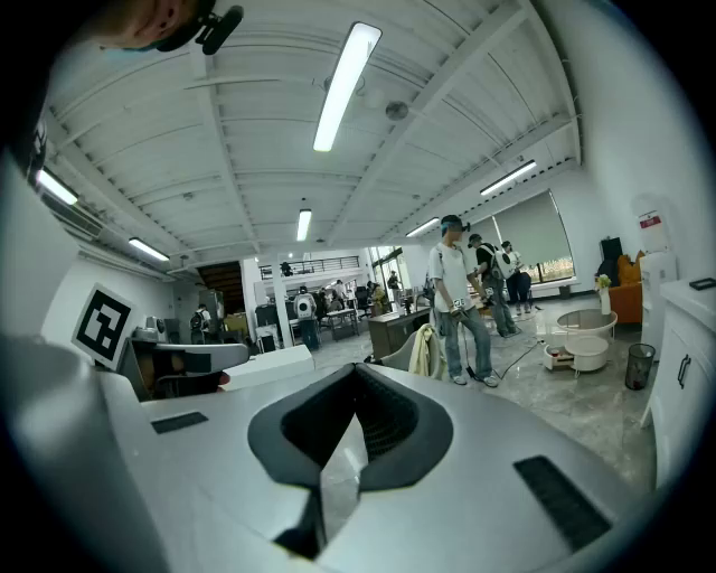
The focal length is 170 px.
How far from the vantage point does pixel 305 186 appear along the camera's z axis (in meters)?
2.30

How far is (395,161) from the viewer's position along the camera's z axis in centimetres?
211.2

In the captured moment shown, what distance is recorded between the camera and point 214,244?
3.05 meters

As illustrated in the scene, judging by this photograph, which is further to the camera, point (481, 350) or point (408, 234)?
point (408, 234)

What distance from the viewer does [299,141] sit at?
4.894 feet

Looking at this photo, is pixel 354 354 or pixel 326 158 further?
pixel 354 354

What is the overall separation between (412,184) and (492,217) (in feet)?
9.24

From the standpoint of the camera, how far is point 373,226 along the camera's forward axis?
4285 mm

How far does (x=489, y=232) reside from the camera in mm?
3881

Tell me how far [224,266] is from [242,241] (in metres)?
1.47

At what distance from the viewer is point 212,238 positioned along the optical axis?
2.90m

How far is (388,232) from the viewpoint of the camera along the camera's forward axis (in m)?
4.81

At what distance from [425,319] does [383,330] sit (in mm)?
725

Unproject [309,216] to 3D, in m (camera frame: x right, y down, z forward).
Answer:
(-0.813, -1.110, 2.604)

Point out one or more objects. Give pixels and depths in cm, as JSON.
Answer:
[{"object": "clothing", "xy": [423, 350], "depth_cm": 89.9}]

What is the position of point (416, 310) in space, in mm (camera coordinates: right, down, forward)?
(726, 331, 2044)

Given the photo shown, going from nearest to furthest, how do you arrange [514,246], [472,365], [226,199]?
[472,365]
[226,199]
[514,246]

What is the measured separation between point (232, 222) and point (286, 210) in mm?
1080
